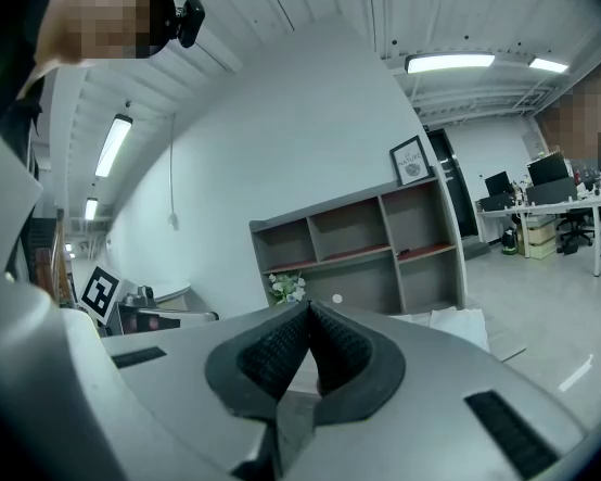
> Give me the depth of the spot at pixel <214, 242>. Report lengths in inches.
Its depth is about 44.1 in.
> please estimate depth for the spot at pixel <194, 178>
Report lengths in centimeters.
117.7 cm or so.
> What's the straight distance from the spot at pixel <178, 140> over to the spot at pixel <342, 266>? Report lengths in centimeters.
The distance is about 190.6 cm.
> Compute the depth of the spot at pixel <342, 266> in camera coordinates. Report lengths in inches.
It's about 31.0 in away.
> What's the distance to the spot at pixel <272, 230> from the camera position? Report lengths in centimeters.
91.3 cm or so.
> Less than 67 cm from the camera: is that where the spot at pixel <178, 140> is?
no
